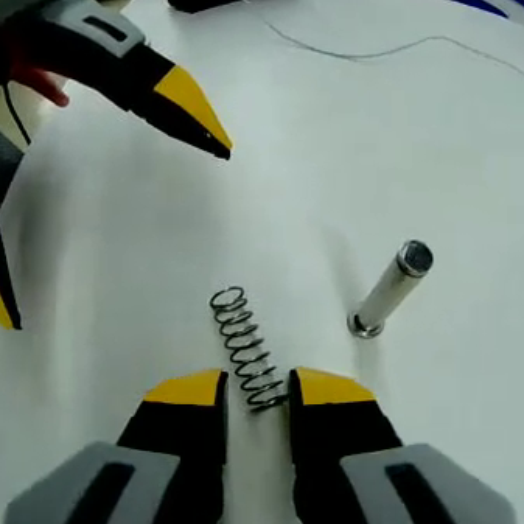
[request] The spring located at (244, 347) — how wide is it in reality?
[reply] 1.6 cm.
